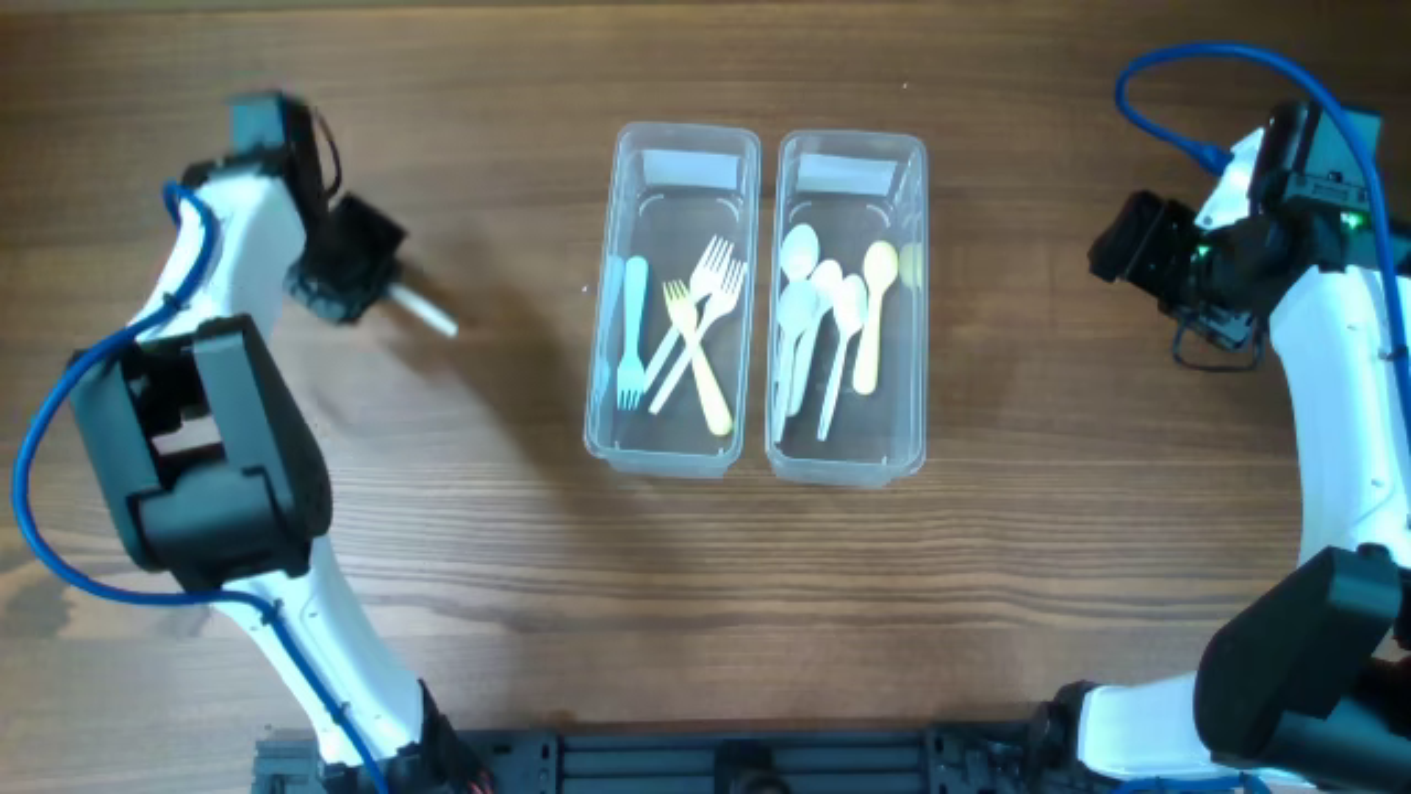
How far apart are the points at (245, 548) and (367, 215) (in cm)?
39.9
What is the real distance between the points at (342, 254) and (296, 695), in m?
0.349
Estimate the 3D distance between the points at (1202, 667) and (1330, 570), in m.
0.110
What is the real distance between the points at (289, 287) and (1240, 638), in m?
0.736
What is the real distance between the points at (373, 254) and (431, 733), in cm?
39.0
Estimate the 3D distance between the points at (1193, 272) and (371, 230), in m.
0.635
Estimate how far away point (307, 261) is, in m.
0.758
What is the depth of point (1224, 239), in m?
0.669
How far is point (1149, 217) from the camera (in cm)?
73.1
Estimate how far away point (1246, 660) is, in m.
0.460
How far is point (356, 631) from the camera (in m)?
0.625
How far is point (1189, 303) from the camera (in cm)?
70.5
